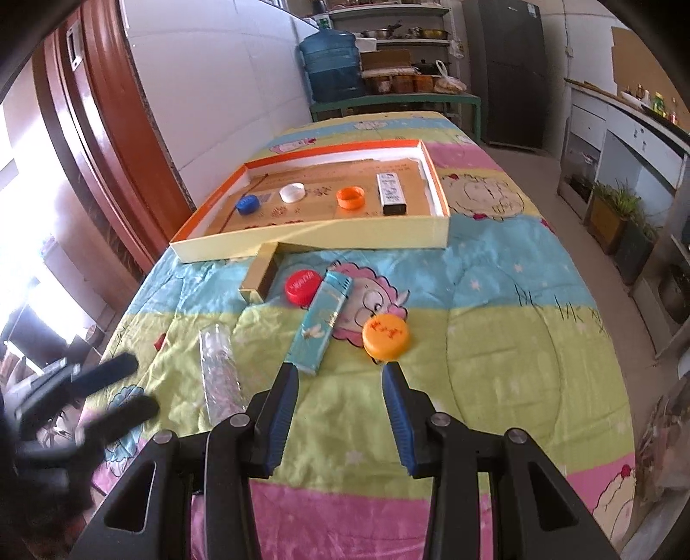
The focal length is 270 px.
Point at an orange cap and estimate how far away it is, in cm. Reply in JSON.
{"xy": [384, 333], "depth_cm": 16.3}
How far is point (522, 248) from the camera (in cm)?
20.3
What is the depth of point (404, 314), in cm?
18.2
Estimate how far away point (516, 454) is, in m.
0.057
